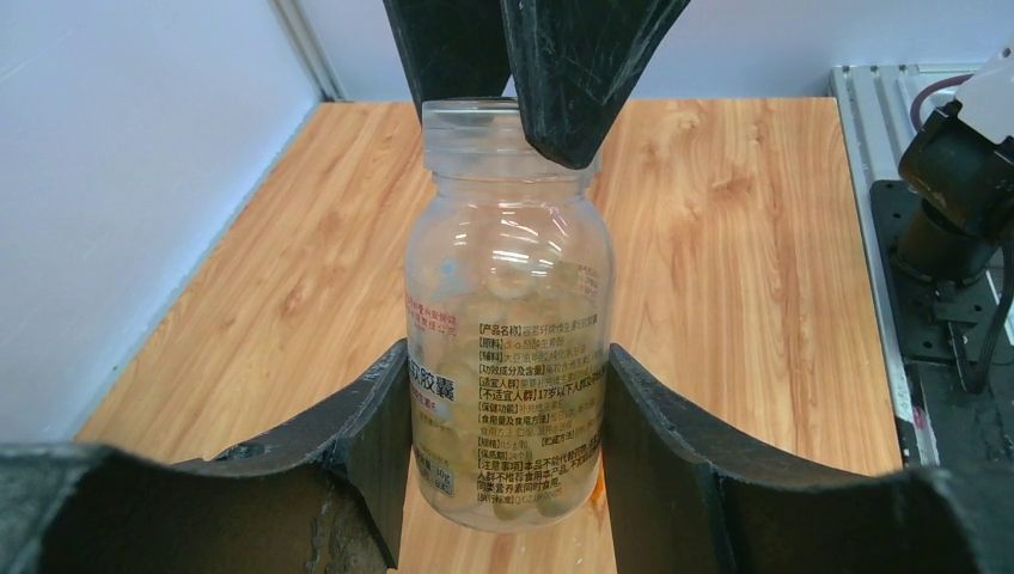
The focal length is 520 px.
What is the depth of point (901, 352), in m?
0.406
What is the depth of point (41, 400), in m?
0.492
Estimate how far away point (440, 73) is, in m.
0.127
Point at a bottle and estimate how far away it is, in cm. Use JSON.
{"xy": [508, 256], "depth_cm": 10.2}
